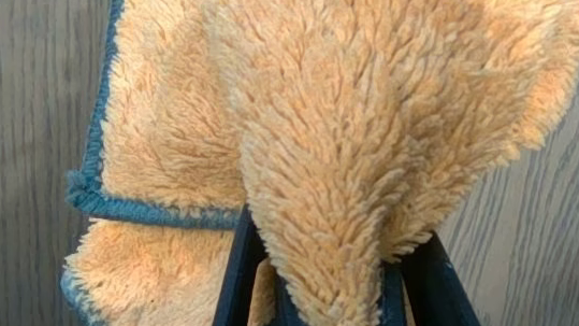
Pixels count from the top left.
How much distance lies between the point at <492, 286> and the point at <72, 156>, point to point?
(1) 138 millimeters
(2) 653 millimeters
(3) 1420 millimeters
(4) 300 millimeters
(4) 300 millimeters
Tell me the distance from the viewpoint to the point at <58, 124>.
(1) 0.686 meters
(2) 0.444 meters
(2) 0.444 meters
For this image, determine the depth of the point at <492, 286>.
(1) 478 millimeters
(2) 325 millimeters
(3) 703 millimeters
(1) 478 millimeters
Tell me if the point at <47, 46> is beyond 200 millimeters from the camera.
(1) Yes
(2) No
(1) Yes
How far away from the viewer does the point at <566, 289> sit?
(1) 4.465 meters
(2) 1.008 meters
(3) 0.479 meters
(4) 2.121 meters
(3) 0.479 meters
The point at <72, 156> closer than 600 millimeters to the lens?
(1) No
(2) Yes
(2) Yes
